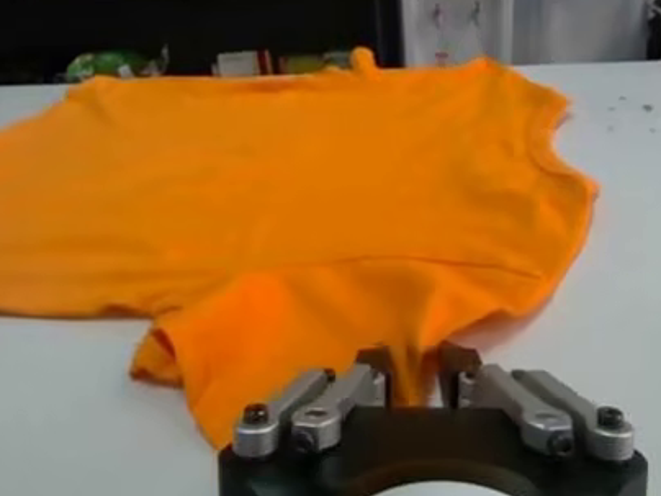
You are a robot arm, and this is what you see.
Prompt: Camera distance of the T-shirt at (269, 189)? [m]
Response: roughly 0.39 m

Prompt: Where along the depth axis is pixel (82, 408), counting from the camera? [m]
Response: roughly 0.23 m

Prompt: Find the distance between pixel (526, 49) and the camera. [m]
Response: roughly 1.71 m

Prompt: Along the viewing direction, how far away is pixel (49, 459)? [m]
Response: roughly 0.22 m

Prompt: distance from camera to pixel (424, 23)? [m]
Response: roughly 1.44 m

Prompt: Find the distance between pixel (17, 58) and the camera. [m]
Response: roughly 2.15 m

